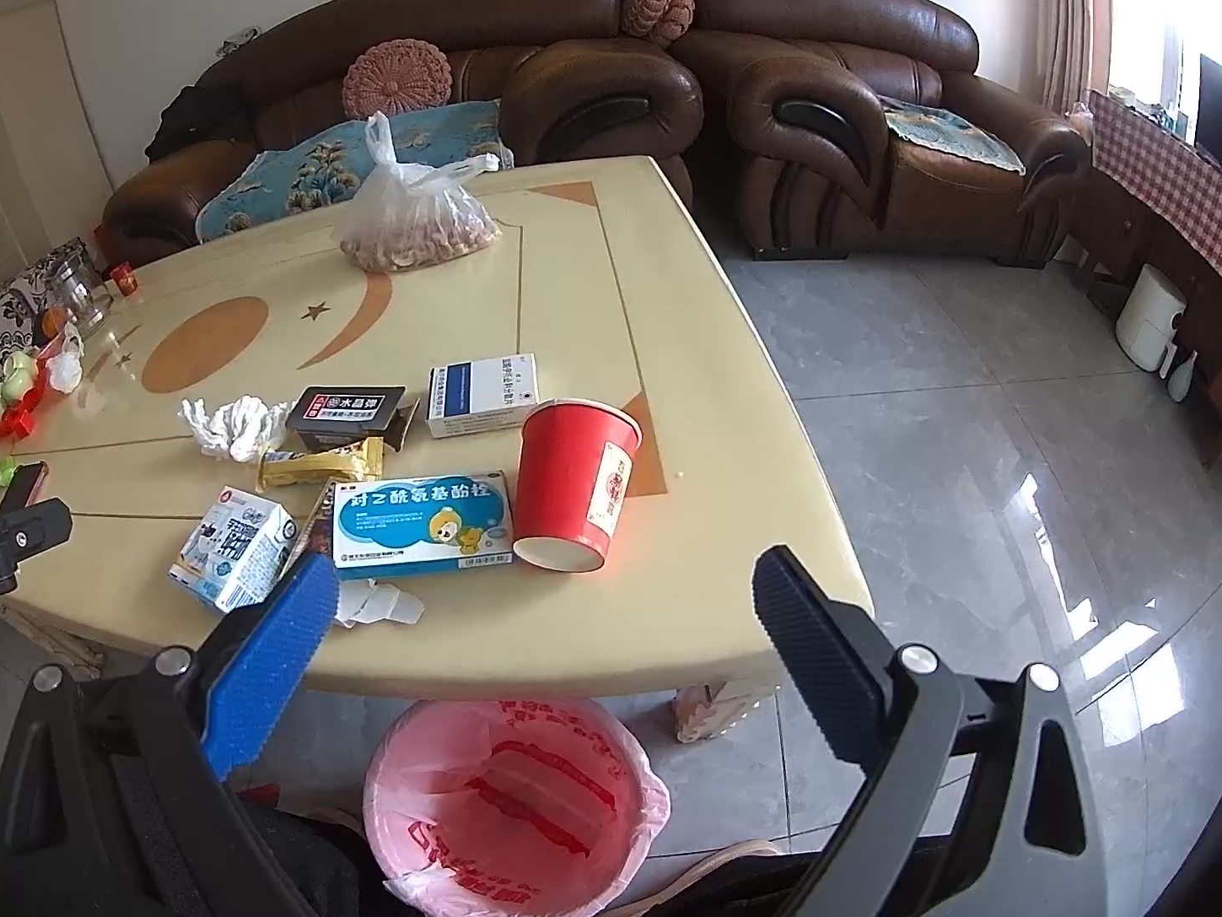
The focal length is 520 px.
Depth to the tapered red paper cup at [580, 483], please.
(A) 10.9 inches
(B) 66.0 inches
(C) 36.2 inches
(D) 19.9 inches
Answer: (A)
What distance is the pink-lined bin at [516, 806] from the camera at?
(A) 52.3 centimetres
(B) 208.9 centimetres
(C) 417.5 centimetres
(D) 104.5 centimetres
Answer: (A)
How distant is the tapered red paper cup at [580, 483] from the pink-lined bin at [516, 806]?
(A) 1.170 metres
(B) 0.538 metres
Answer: (B)
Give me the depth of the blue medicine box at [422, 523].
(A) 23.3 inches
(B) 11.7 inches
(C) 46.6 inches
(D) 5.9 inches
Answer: (B)
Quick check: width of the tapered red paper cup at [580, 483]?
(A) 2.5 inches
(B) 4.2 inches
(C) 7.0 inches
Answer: (A)
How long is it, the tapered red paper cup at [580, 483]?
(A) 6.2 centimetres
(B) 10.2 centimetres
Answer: (B)
